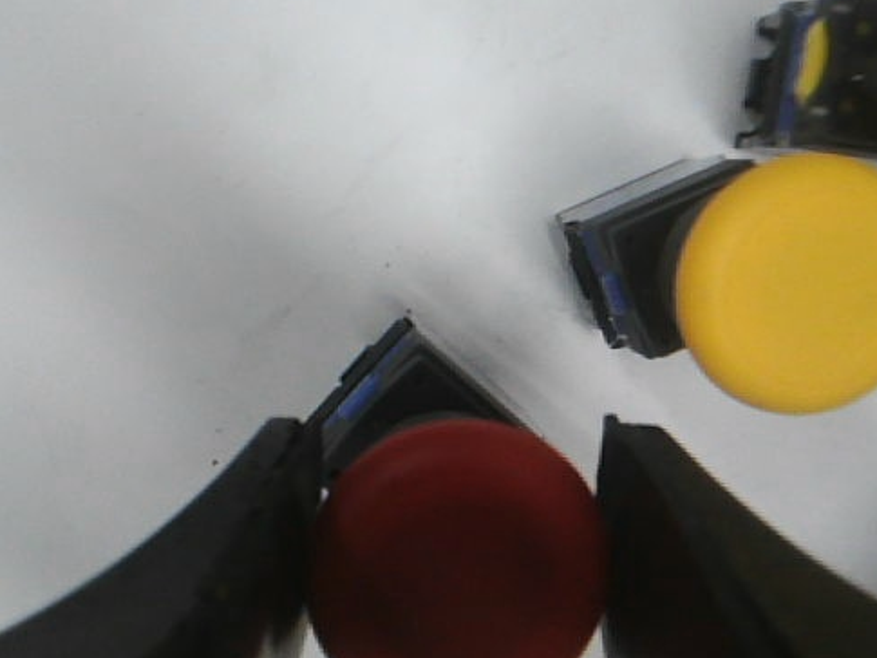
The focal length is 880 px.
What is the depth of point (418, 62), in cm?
19.0
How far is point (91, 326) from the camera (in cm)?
18.7
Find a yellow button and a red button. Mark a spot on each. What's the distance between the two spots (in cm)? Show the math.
Yellow button: at (805, 286), depth ~ 12.6 cm
Red button: at (458, 581), depth ~ 11.0 cm
Offset in the image plane ~ 6.1 cm
Depth offset = 12.6 - 11.0 = 1.6 cm
Straight-line distance = sqrt(offset in the image plane**2 + depth offset**2) = sqrt(6.1**2 + 1.6**2) = 6.3 cm
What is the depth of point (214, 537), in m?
0.087
